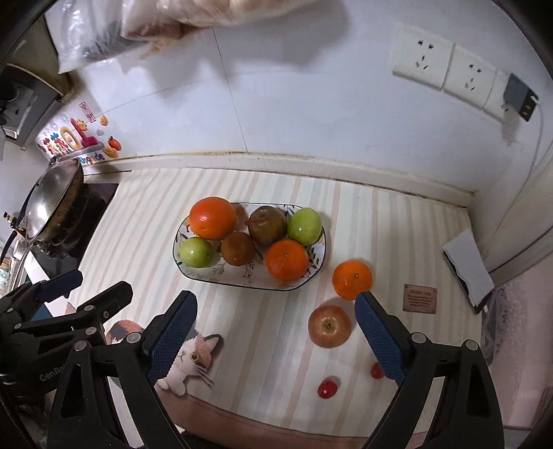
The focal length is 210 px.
Q: Of the two, the surface at (443,127) and the surface at (334,185), which is closest to the camera?
A: surface at (443,127)
Q: I'd like to know the distance between the surface at (334,185) and the surface at (224,92). Report lengths in meters. Number only.
A: 0.292
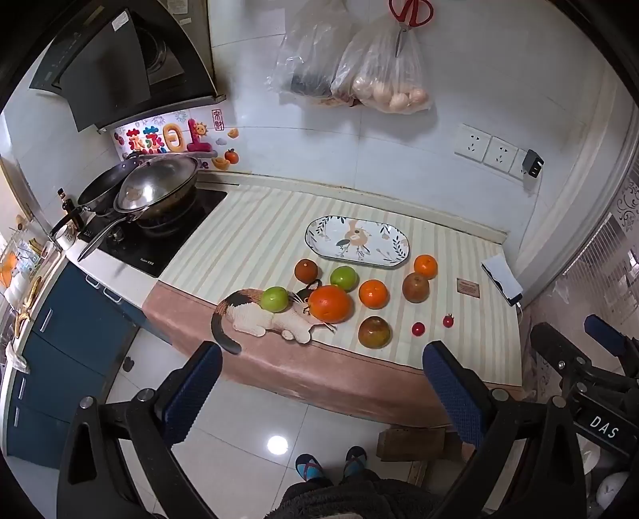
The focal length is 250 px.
Q: Of the two, the surface at (287,458) and the surface at (250,109), which is closest to the camera?
A: surface at (250,109)
Q: I'd like to know the distance between the surface at (294,336) and the surface at (287,458). Report lengths in meters. Number only.
A: 0.876
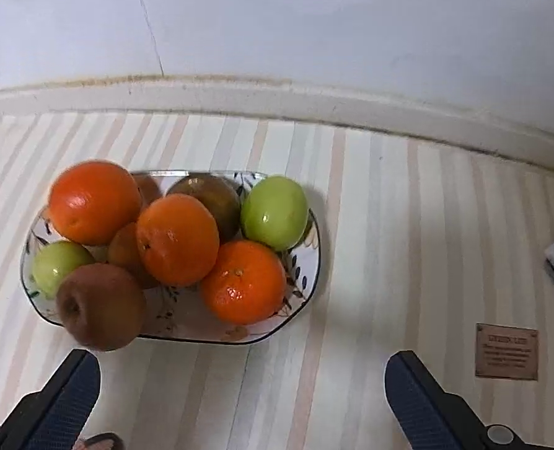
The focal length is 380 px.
Q: I'd like to know the distance between the surface at (173,92) and the surface at (63,182). Report lengths in meters. Number only.
A: 0.181
